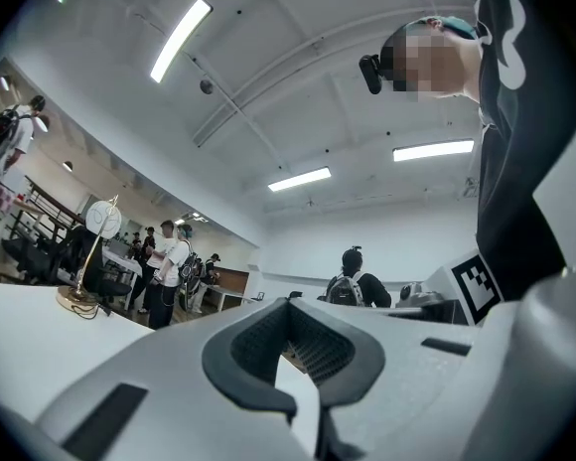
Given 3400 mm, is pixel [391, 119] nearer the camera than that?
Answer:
Yes.
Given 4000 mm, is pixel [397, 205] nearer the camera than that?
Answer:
Yes.
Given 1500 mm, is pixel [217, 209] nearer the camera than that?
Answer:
No.
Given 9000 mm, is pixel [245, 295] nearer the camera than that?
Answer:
Yes.
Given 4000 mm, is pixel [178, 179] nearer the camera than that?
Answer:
Yes.
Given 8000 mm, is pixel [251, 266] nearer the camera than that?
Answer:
Yes.
